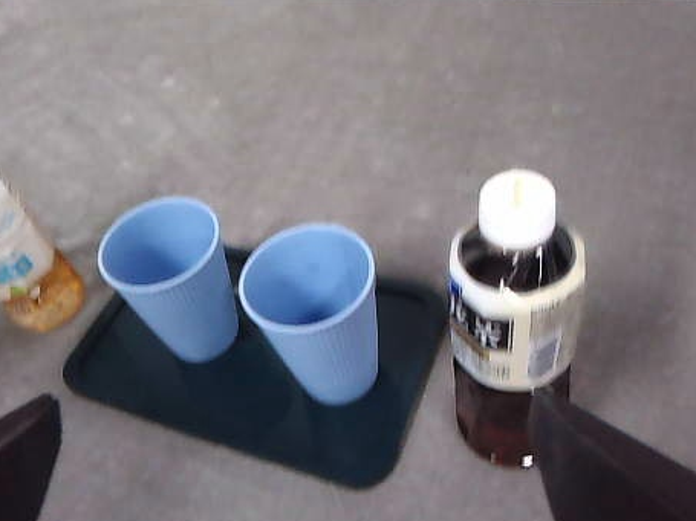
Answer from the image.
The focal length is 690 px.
1. I'm trying to figure out the layout here. Is the dark bottle near [511, 312] on the left or the right of the tray near [253, 396] in the photo?
right
2. Picture-wise, does getting the tray near [253, 396] to the dark bottle near [511, 312] require moving it down or up?
up
3. Is the dark bottle near [511, 312] narrow enough for a parallel gripper with a 0.03 m stroke? (yes/no)
No
4. Does the dark bottle near [511, 312] lie closer to the camera than the tray near [253, 396], or farther from it?
closer
